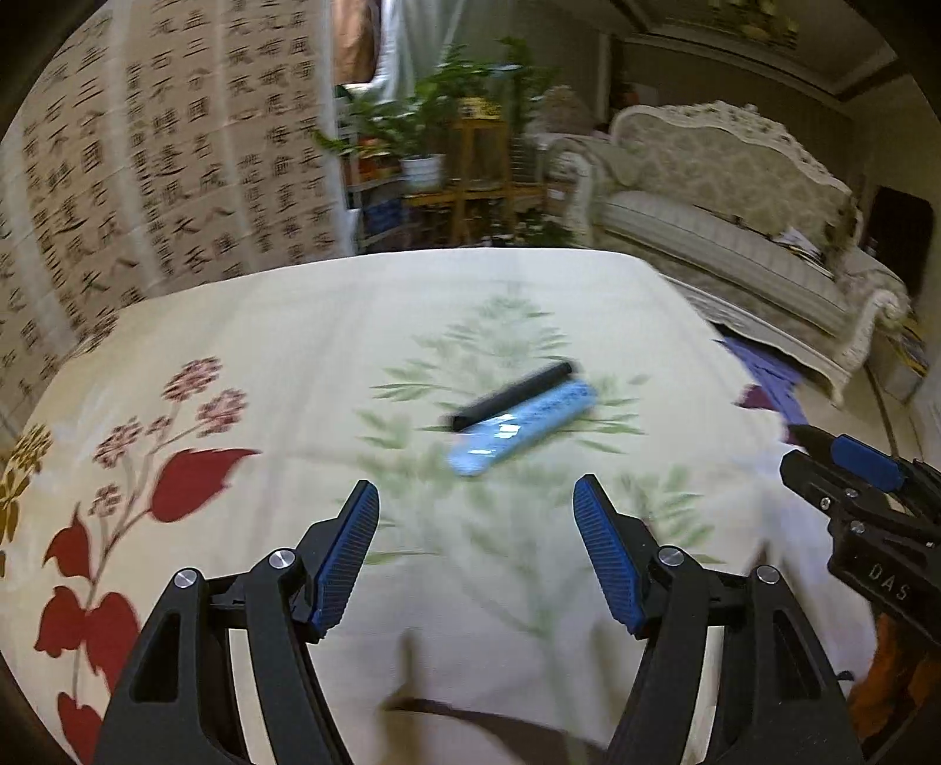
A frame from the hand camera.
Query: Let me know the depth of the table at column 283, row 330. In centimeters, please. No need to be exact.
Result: It's 27 cm away.
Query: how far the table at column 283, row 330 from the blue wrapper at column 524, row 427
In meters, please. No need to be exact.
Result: That's roughly 0.22 m.
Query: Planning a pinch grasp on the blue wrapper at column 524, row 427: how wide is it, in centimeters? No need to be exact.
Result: Looks like 2 cm.
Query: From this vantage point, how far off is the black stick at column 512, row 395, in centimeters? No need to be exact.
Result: Looks like 20 cm.
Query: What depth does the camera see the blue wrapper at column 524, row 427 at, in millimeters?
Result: Maybe 187 mm.
